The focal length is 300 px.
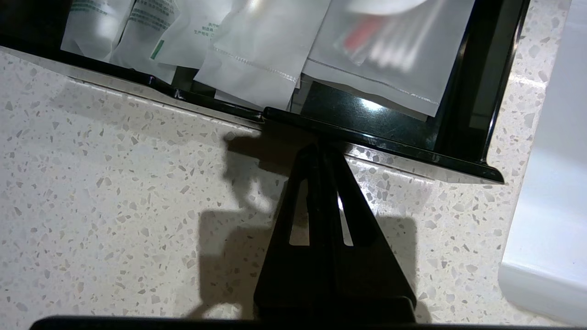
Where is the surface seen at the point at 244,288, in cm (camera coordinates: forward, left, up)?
(15.9, 2.6, -6.3)

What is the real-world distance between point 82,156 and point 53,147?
0.063 feet

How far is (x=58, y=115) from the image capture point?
6.78 inches

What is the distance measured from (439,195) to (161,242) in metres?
0.151

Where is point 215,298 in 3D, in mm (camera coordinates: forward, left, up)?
(160, 42, -69)

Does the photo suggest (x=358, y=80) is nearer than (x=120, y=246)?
Yes

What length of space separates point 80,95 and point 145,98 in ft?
0.133

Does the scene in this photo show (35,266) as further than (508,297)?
Yes

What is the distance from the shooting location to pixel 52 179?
0.171m

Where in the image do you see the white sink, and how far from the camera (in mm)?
(545,184), 279 mm

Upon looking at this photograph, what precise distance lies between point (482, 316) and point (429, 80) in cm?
12.1

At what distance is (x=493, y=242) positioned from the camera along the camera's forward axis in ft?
0.494

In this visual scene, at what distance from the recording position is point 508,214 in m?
0.151

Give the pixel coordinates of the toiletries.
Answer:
[257, 59]

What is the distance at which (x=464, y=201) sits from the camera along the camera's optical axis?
0.153 m

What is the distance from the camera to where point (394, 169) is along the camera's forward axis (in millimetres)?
153

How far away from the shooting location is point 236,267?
16.0 cm

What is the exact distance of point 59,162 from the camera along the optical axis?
171 millimetres

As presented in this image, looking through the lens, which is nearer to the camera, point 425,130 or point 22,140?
point 425,130

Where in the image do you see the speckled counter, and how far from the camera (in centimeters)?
(115,220), 16.6 centimeters
